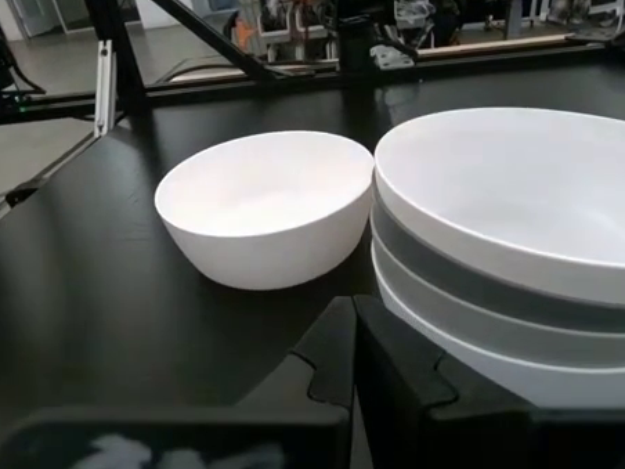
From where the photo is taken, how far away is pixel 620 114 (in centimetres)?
48.5

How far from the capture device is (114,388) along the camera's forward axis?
242mm

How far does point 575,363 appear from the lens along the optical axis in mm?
156

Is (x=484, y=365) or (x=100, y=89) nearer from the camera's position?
(x=484, y=365)

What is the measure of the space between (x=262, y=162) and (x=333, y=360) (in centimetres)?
32.6

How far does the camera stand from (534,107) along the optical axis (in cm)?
53.1

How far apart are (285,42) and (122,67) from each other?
189.7 centimetres

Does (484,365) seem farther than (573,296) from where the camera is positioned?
Yes

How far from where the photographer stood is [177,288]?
1.012 ft

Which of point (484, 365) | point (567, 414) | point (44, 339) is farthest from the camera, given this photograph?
point (44, 339)

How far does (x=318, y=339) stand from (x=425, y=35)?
256.3 centimetres

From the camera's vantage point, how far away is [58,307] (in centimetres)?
30.9

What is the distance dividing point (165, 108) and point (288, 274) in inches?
19.67

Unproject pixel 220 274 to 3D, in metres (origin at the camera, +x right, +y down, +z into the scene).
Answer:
(-0.060, 0.026, 0.289)

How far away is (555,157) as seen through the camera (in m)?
0.270

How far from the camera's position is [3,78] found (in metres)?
0.710

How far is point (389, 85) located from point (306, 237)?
452mm

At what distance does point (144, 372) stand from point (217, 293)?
0.069 meters

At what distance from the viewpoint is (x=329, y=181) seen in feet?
1.202

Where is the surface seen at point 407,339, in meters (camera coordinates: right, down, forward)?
(0.017, 0.019, 0.079)

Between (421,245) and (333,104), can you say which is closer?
(421,245)

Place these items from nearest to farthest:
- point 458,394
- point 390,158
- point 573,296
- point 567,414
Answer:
point 567,414 → point 458,394 → point 573,296 → point 390,158

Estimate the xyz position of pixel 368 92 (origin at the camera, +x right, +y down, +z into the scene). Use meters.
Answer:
(0.077, -0.197, 0.621)
